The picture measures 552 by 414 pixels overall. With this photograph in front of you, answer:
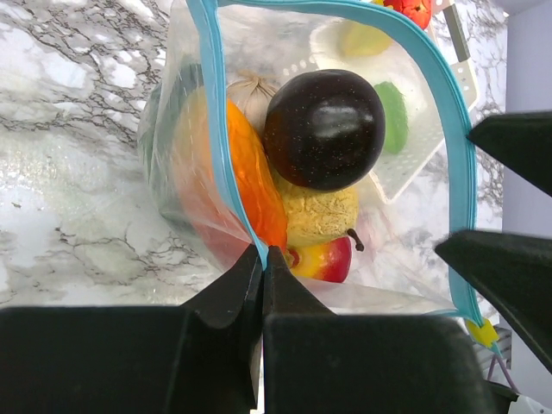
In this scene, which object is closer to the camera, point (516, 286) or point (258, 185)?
point (516, 286)

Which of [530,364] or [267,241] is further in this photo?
[530,364]

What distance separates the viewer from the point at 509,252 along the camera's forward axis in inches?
3.80

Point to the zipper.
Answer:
(217, 129)

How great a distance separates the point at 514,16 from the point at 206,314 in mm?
1030

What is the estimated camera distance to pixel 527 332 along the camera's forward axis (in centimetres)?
10.5

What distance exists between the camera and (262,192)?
167 millimetres

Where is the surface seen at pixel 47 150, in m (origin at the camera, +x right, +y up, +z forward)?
(-0.188, 0.049, 0.271)

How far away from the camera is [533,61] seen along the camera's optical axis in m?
0.755

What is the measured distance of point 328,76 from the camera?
0.162 m

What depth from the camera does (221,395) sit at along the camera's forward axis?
6.0cm

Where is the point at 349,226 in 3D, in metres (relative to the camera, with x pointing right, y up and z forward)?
(0.045, -0.010, 0.215)

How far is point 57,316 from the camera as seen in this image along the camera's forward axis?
0.034 meters

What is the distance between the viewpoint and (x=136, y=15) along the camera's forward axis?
0.309 m

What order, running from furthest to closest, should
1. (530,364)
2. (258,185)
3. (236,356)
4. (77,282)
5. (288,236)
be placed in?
(530,364), (77,282), (288,236), (258,185), (236,356)

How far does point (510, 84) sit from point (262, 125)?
2.819 ft

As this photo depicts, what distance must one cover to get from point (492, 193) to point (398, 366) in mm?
849

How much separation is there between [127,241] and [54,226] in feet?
0.190
